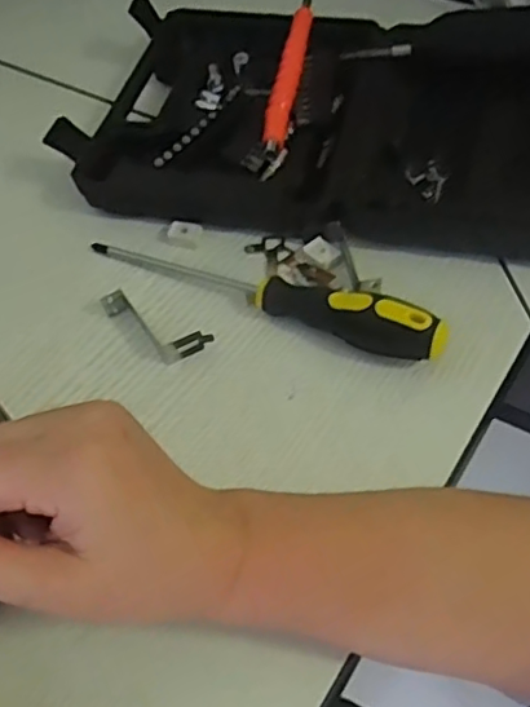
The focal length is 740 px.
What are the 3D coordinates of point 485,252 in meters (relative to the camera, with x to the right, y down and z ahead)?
(0.132, -0.060, 0.439)

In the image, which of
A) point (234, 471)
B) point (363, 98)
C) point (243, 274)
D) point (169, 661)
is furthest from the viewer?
point (363, 98)

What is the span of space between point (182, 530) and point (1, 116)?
444mm

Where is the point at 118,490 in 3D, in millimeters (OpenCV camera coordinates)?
(-47, 44, 235)

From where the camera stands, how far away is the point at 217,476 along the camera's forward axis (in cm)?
36.9

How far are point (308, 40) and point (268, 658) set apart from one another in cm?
42.8

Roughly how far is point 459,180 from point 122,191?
0.694 feet

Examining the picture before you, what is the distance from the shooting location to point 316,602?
0.263 m

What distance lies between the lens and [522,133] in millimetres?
459

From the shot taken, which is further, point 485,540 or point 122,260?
point 122,260

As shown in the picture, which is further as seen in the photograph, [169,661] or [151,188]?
[151,188]

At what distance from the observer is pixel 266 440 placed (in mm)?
378

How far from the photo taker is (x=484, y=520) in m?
0.292

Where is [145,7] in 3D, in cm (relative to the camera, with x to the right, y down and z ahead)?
(-8.9, -25.8, 56.4)

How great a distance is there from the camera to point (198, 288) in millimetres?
442

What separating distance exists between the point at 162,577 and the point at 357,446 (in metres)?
0.154

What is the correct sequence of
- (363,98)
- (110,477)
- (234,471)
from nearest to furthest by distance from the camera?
(110,477) < (234,471) < (363,98)

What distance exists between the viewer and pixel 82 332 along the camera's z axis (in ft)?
1.395

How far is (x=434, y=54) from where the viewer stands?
1.670 feet

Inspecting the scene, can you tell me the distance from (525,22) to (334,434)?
1.056 feet

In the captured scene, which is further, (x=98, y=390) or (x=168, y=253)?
(x=168, y=253)

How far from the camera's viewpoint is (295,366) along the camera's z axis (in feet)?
1.316

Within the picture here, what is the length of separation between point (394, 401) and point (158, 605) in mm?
183
